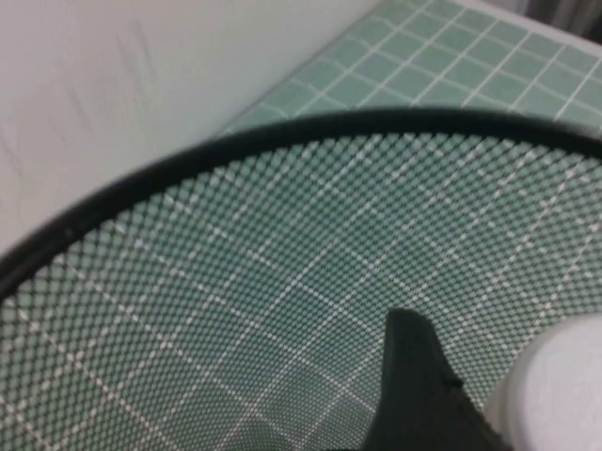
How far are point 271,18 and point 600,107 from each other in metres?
0.33

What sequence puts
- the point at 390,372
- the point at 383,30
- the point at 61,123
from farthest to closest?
1. the point at 383,30
2. the point at 61,123
3. the point at 390,372

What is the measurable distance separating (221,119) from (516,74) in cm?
30.5

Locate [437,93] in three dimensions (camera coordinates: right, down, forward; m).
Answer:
(0.140, -0.140, 0.570)

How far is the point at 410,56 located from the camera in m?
0.61

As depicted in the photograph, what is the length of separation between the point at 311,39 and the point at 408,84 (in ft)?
0.36

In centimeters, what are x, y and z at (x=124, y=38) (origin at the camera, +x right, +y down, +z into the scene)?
(-11.7, -13.1, 38.7)

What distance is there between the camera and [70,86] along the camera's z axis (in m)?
0.37

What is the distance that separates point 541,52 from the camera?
0.61 m

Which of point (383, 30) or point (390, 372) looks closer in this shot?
point (390, 372)

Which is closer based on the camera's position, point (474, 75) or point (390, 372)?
point (390, 372)

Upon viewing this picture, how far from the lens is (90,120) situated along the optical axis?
1.319 ft

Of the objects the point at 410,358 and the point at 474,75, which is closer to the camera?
the point at 410,358

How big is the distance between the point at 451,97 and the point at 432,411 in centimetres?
53.4

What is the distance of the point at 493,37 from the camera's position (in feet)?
2.05

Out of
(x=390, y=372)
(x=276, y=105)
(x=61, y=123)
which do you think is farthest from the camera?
(x=276, y=105)

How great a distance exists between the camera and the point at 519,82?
1.897 ft

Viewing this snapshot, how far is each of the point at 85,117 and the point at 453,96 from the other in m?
0.35

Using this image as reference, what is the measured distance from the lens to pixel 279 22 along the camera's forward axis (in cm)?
52.8

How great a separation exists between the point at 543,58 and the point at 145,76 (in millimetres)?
416

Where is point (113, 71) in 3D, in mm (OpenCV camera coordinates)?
(-127, -111, 394)

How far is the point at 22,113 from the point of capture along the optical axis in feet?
1.15

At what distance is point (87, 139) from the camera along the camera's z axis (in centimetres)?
40.9
